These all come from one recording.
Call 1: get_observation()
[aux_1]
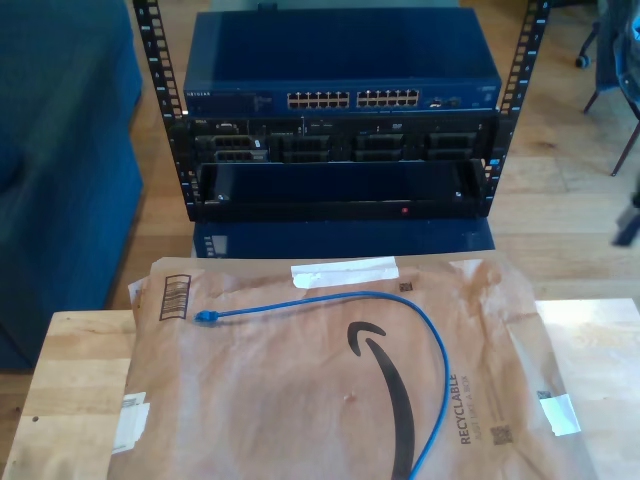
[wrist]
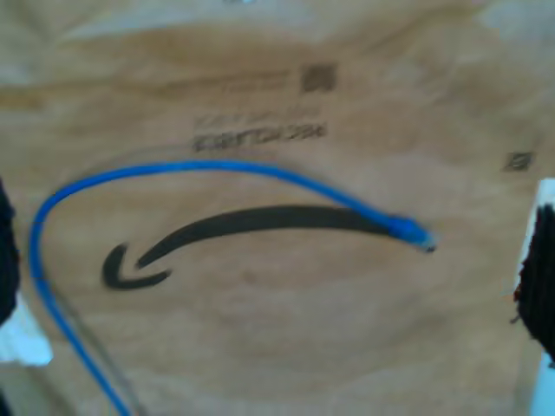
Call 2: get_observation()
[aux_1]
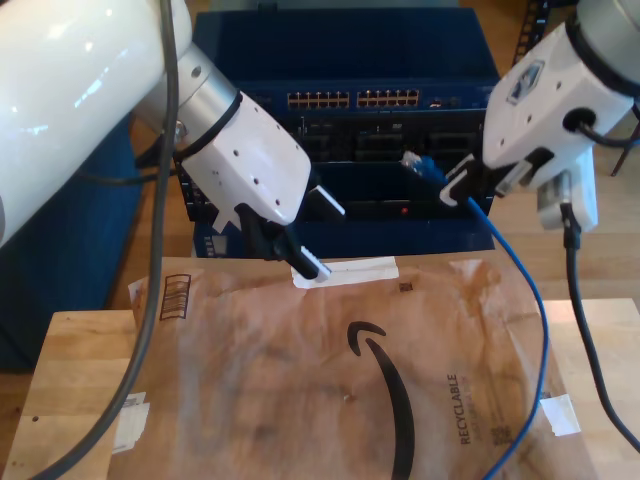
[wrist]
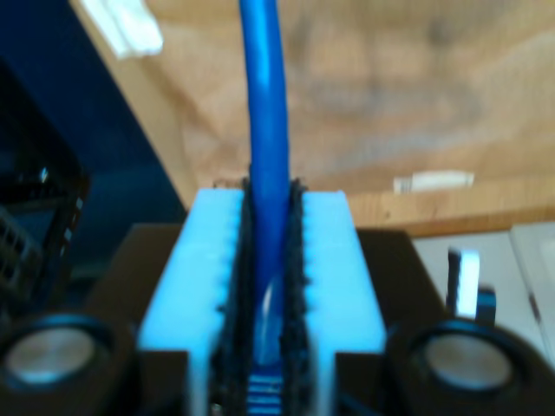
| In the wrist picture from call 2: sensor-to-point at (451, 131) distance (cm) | 49.6 |
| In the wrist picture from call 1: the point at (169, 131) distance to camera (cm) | 38.1 |
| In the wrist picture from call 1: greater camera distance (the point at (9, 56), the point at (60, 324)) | point at (60, 324) |
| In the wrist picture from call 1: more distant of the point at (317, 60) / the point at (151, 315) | point at (151, 315) |
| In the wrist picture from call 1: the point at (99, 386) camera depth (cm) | 50.6 |
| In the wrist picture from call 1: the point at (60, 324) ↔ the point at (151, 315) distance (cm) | 7.8 |
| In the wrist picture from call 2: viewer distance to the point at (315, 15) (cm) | 42.3 |
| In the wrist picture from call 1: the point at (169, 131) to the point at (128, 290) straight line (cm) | 15.0 |
